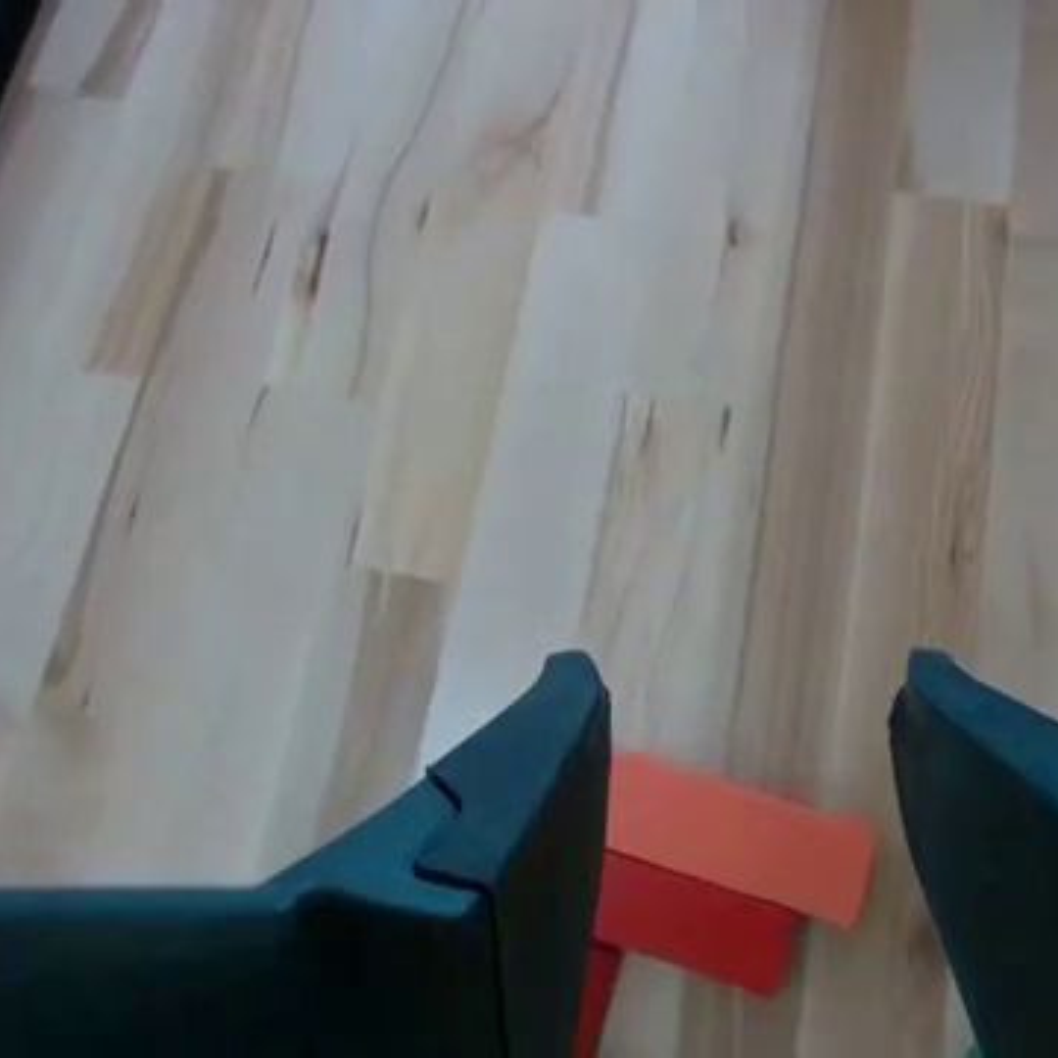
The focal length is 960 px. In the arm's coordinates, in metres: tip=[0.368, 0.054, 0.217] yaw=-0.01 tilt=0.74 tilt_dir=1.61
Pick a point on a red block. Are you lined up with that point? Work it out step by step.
Red block: pixel (680, 921)
Going straight down, the gripper lands at: (725, 841)
Error right in the image ≈ -0.014 m
Error up in the image ≈ -0.022 m
Image right, in the arm's axes = (cos(yaw), sin(yaw)) = (cos(-0.01), sin(-0.01)) = (1.000, -0.010)
Image up, in the arm's axes = (-sin(yaw), cos(yaw)) = (0.010, 1.000)
Move = error right × image right + error up × image up = -0.014 × (1.000, -0.010) + (-0.022) × (0.010, 1.000) = (-0.014, -0.022) m
Goal = tip + move = (0.368, 0.054) + (-0.014, -0.022) = (0.354, 0.032) m
Length of the move = √((-0.014)² + (-0.022)²) = 0.026 m
Lined up (within 0.02 m)? 0.026 ≥ 0.02, so no
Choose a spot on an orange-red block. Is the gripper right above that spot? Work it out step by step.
Orange-red block: pixel (777, 850)
Going straight down, the gripper lands at: (725, 841)
Error right in the image ≈ 0.015 m
Error up in the image ≈ -0.003 m
Image right, in the arm's axes = (cos(yaw), sin(yaw)) = (cos(-0.01), sin(-0.01)) = (1.000, -0.010)
Image up, in the arm's axes = (-sin(yaw), cos(yaw)) = (0.010, 1.000)
Move = error right × image right + error up × image up = 0.015 × (1.000, -0.010) + (-0.003) × (0.010, 1.000) = (0.015, -0.003) m
Goal = tip + move = (0.368, 0.054) + (0.015, -0.003) = (0.383, 0.051) m
Length of the move = √(0.015² + (-0.003)²) = 0.015 m
Lined up (within 0.02 m)? 0.015 < 0.02, so yes
